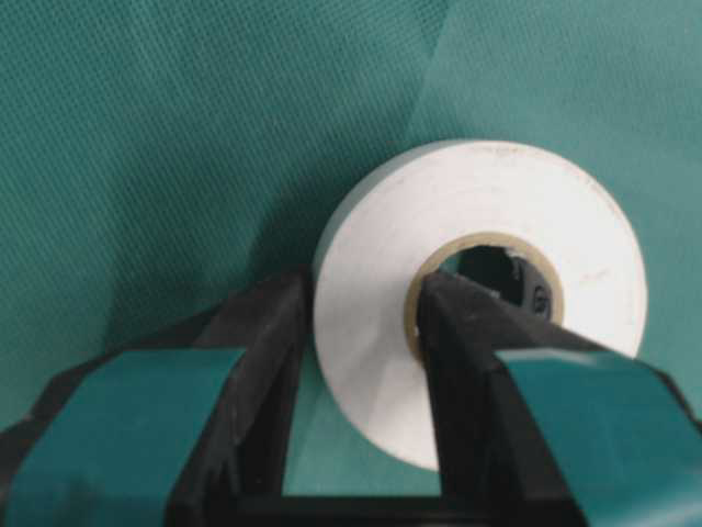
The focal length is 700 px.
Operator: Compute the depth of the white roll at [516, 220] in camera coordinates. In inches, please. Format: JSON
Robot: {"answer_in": 5.6}
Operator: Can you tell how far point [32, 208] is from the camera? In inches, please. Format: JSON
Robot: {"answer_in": 5.9}
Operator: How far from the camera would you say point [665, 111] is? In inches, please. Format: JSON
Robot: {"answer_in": 6.9}
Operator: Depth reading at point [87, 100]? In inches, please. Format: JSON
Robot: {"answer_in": 5.8}
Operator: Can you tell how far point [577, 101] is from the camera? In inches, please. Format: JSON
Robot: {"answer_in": 6.7}
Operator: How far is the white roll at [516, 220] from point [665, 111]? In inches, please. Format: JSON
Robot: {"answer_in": 2.5}
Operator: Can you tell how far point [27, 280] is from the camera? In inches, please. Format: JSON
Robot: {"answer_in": 6.0}
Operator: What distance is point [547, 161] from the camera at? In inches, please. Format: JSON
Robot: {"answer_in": 5.6}
